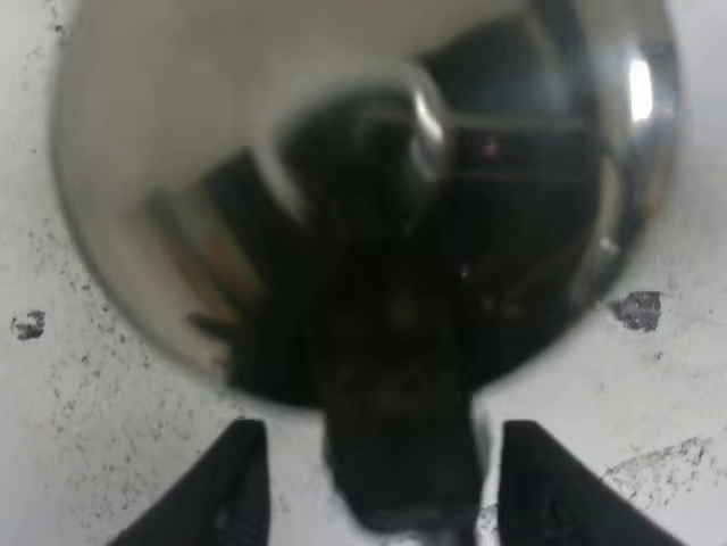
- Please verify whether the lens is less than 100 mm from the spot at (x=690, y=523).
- No
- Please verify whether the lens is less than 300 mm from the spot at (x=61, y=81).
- Yes
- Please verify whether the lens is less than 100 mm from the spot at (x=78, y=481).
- No
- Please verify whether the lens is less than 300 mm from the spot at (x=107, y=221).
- Yes
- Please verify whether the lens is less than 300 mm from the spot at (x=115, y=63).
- Yes
